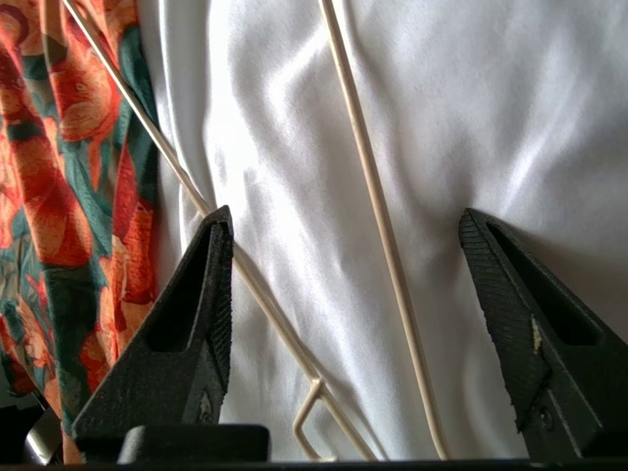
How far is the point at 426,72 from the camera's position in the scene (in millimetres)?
116

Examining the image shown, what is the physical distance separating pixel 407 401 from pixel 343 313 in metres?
0.04

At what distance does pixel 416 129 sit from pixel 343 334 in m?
0.07

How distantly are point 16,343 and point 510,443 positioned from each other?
1.332 ft

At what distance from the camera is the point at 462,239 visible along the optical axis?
11.9 centimetres

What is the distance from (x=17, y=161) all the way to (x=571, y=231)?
325mm

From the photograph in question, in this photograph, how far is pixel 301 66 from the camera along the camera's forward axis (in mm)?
142

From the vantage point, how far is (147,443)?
56 mm

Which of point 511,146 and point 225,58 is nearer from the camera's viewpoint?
point 511,146

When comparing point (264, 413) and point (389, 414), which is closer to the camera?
point (389, 414)

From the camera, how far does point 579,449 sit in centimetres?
6.6

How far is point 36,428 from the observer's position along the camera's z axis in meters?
0.43

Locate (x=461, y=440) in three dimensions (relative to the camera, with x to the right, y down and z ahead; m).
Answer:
(0.046, 0.063, 0.128)

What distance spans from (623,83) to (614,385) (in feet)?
0.22

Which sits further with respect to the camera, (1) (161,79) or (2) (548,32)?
(1) (161,79)

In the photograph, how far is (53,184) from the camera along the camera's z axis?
0.28 m

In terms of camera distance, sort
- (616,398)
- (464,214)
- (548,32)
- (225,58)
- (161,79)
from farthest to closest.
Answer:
(161,79) > (225,58) > (464,214) > (548,32) > (616,398)

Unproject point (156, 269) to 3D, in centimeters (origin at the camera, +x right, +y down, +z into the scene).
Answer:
(-7.7, 1.7, 20.6)

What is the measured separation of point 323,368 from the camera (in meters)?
0.15

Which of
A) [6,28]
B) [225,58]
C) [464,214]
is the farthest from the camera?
[6,28]

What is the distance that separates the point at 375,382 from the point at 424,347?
0.02 meters

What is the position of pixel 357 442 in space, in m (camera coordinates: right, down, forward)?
(0.015, 0.073, 0.147)

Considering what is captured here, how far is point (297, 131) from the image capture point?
0.480ft
